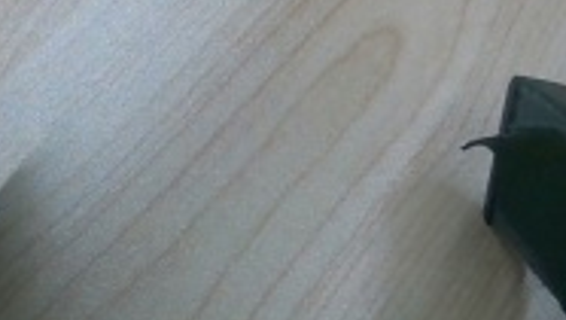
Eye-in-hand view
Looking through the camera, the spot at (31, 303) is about 0.093 m away.
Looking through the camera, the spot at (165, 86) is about 0.109 m away.
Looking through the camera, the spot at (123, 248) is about 0.098 m away.
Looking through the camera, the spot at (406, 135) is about 0.111 m away.
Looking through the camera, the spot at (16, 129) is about 0.103 m away.
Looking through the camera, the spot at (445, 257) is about 0.104 m away.
